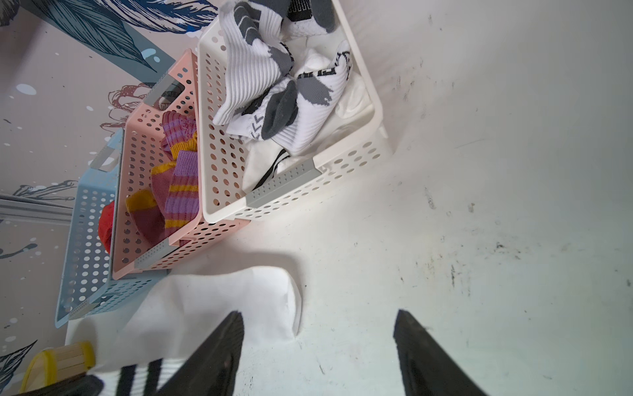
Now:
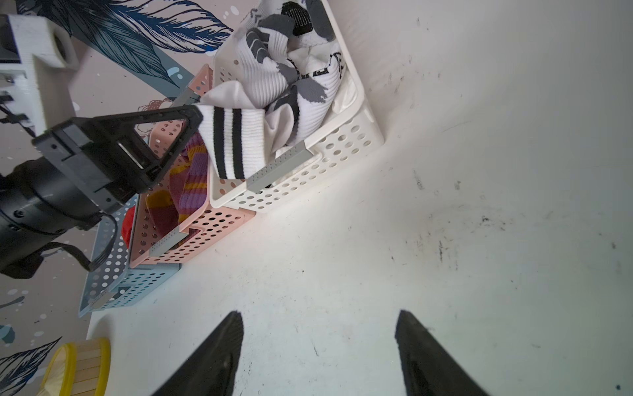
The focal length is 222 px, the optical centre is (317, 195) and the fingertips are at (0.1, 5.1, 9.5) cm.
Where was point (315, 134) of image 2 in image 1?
[326, 152]
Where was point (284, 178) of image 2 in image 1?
[286, 192]
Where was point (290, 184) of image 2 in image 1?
[292, 195]
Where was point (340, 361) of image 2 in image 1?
[347, 380]
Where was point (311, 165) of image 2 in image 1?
[316, 179]
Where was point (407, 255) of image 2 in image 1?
[418, 277]
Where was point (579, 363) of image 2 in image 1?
out of view
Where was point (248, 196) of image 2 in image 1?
[246, 209]
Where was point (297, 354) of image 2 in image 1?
[301, 371]
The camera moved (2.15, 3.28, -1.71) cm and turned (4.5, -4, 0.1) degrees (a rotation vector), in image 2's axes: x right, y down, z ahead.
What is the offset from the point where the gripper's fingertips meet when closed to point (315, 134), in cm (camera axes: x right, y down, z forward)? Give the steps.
Match in image 1: (326, 152)
Lens distortion: small
Without the rotation = (326, 152) rotated by (-4.5, 4, -0.1) degrees = (341, 170)
Parallax in y = 170 - 134 = 36 px
Pixels from centre = 170 - 195 = -25 px
Depth = (focal length * move down - pixels from centre * move ahead) / parallax = (222 * 3.28 - (-25) * (-1.71)) / 36 = (728.16 - 42.75) / 36 = 685.41 / 36 = 19.0 cm
Right of the camera ~ -0.1 cm
Down from the camera ~ -4.9 cm
From the fingertips = (right, down, depth) - fingertips = (-0.1, -4.9, 19.0) - (0.1, 5.1, 9.5) = (-0.2, -10.0, 9.5) cm
Is that point where the fingertips would close? no
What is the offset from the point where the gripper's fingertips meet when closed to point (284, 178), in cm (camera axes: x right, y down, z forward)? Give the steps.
Match in image 1: (286, 192)
Lens distortion: small
Without the rotation = (286, 192) rotated by (-4.5, 4, -0.1) degrees = (302, 209)
Parallax in y = 209 - 178 = 31 px
Pixels from centre = 209 - 195 = 14 px
Depth = (focal length * move down - pixels from centre * move ahead) / parallax = (222 * 3.28 - 14 * (-1.71)) / 31 = (728.16 - (-23.94)) / 31 = 752.1 / 31 = 24.3 cm
Right of the camera ~ -3.6 cm
Down from the camera ~ -1.7 cm
From the fingertips = (right, down, depth) - fingertips = (-3.6, -1.7, 24.3) - (0.1, 5.1, 9.5) = (-3.7, -6.8, 14.8) cm
Is that point where the fingertips would close? no
